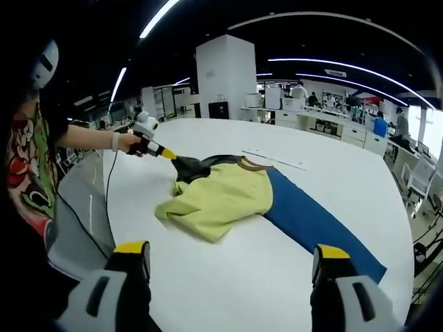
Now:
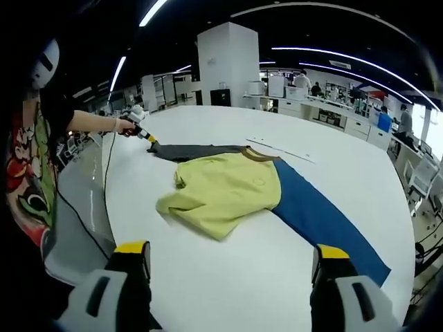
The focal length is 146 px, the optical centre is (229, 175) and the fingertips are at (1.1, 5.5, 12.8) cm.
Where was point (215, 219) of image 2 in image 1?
[210, 223]
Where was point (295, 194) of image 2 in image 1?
[287, 199]
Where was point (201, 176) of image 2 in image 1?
[198, 184]
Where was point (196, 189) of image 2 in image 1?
[193, 196]
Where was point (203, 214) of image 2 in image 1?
[198, 219]
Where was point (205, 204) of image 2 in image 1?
[201, 209]
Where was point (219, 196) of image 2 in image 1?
[213, 202]
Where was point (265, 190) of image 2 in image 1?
[258, 197]
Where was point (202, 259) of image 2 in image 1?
[197, 260]
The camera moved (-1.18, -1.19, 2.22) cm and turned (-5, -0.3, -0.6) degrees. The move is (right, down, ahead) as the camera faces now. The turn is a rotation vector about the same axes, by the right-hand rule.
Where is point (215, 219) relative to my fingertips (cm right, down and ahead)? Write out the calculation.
Same point in image 1: (210, 223)
Lens distortion: small
Without the rotation = (210, 223) rotated by (5, 0.3, 0.6) degrees = (211, 209)
Parallax in y = 209 − 219 = -10 px
Pixels from centre = 209 − 175 = 34 px
Depth = (focal length × move down − pixels from centre × move ahead) ÷ parallax = (146 × (-1.19) − 34 × 2.22) ÷ (-10) = (-173.74 − 75.48) ÷ (-10) = -249.22 ÷ (-10) = 24.9 cm
Right of the camera ≈ -2.5 cm
Down from the camera ≈ 7.7 cm
From the fingertips = (right, down, depth) − fingertips = (-2.5, 7.7, 24.9) − (1.1, 5.5, 12.8) = (-3.6, 2.2, 12.1) cm
Between the fingers? no
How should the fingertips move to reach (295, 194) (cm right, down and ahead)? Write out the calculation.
Same point in image 1: (287, 199)
Lens distortion: small
Without the rotation = (287, 199) rotated by (5, 0.3, 0.6) degrees = (287, 187)
Parallax in x = 287 − 295 = -8 px, too small to triangulate
Depth by eye ≈ 31.9 cm
Right of the camera ≈ 15.6 cm
Down from the camera ≈ 4.3 cm
From the fingertips = (right, down, depth) − fingertips = (15.6, 4.3, 31.9) − (1.1, 5.5, 12.8) = (14.5, -1.2, 19.1) cm
Between the fingers? no
